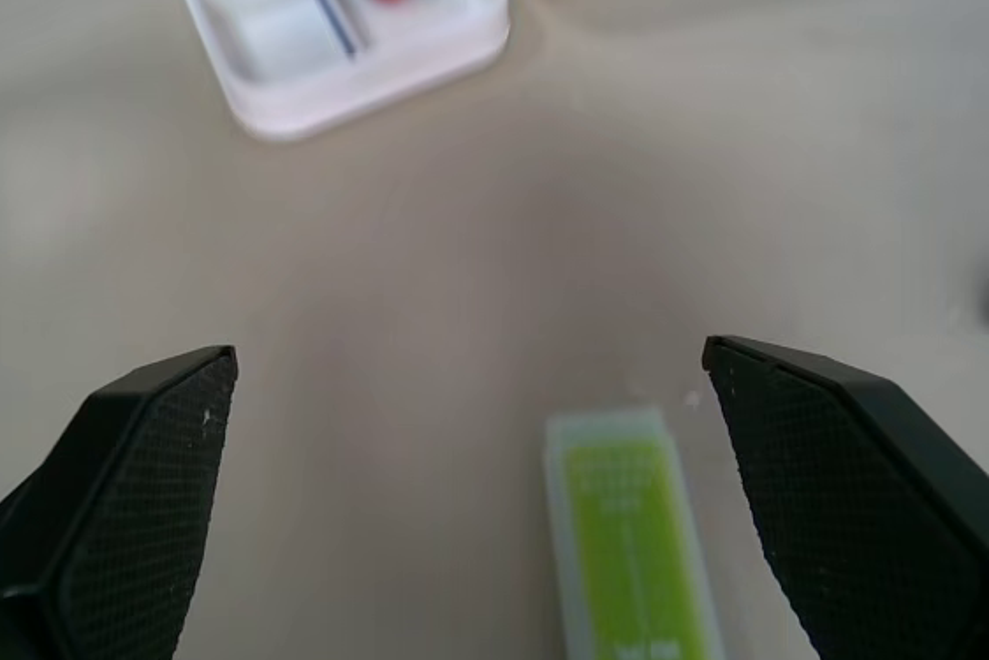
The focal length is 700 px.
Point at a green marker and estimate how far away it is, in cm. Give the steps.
Position in the image: (639, 571)
Edges: (558, 583), (704, 564)
Size in the image = √((704 − 558)² + (583 − 564)²) = 147 px
True size ≈ 2.7 cm
Depth = focal length × true size / size in the image = 700 × 2.7 / 147 = 12.9 cm
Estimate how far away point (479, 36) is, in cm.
20.1
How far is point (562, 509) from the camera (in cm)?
13.6
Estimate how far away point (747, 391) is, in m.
0.092
